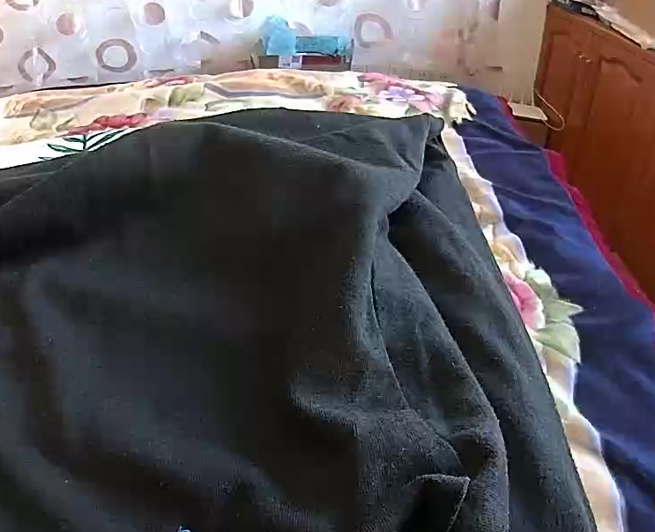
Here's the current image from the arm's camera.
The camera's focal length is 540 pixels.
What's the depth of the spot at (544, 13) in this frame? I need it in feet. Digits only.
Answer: 5.6
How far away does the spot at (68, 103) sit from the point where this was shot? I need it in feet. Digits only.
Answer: 3.8
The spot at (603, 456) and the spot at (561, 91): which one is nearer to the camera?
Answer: spot at (603, 456)
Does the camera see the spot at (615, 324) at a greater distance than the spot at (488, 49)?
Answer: Nope.
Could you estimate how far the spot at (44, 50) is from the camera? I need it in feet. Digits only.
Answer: 5.8
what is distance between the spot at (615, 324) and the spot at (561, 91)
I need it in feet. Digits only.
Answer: 4.4
